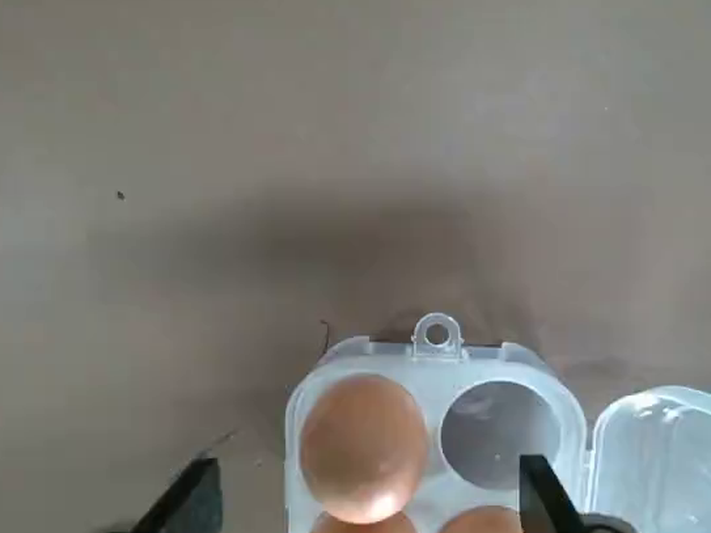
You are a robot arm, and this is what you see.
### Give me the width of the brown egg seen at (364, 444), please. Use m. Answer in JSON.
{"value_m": 0.041}

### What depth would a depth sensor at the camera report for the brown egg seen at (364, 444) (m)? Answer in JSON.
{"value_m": 0.154}

